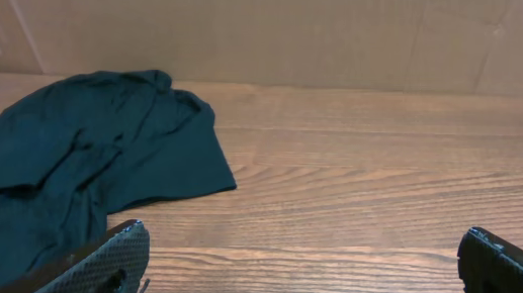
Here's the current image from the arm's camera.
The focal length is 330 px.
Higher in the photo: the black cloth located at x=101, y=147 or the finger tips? The black cloth located at x=101, y=147
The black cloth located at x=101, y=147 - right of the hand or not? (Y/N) N
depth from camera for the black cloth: Around 37.8 cm
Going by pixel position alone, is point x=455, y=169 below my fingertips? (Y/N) N
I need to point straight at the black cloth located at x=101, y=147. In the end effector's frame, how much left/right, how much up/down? 23.7 cm to the left / 11.9 cm down
